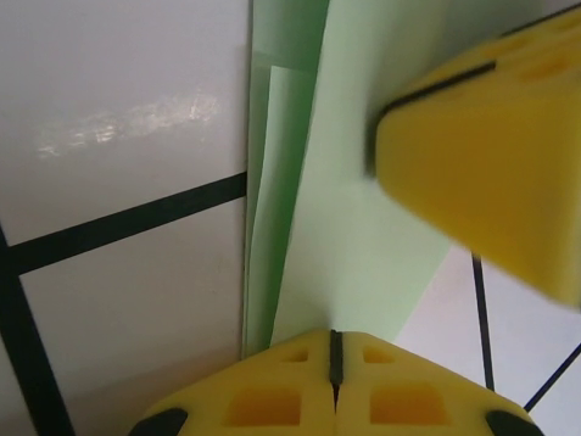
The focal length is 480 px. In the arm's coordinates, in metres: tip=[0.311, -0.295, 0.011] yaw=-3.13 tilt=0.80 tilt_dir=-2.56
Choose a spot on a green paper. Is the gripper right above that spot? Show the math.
Green paper: at (362, 260)
Where the gripper would land: (323, 350)
Error right in the image ≈ 0.009 m
Error up in the image ≈ 0.017 m
Image right, in the arm's axes = (cos(yaw), sin(yaw)) = (cos(-3.13), sin(-3.13)) = (-1.000, -0.012)
Image up, in the arm's axes = (-sin(yaw), cos(yaw)) = (0.012, -1.000)
Move = error right × image right + error up × image up = 0.009 × (-1.000, -0.012) + 0.017 × (0.012, -1.000) = (-0.009, -0.017) m
Goal = tip + move = (0.311, -0.295) + (-0.009, -0.017) = (0.302, -0.312) m
Length of the move = √((-0.009)² + (-0.017)²) = 0.019 m
Lined up (within 0.02 m)? 0.019 < 0.02, so yes
